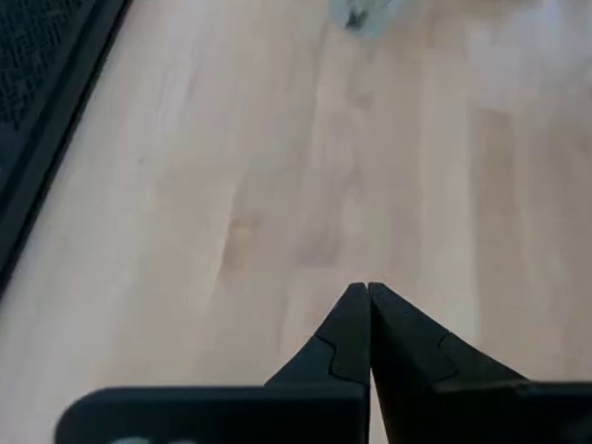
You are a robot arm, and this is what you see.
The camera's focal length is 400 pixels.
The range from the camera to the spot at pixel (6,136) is 21.7 inches.
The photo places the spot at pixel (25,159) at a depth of 9.8 inches.
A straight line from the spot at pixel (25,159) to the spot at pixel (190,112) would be 4.2 inches long.
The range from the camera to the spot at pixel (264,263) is 10.6 inches.
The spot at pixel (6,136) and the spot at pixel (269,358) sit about 20.2 inches from each other.
